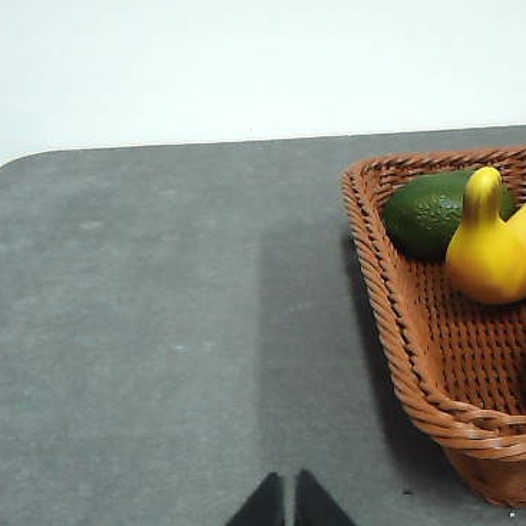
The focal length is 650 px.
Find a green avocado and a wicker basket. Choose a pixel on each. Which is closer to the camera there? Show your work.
Green avocado: at (420, 215), depth ≈ 40.4 cm
Wicker basket: at (456, 351), depth ≈ 34.1 cm
Comparison: 34.1 < 40.4
Answer: wicker basket
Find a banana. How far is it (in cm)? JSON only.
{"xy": [495, 258], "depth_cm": 32.2}
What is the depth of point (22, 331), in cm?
39.3
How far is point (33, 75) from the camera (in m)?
0.658
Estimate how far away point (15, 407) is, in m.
0.333
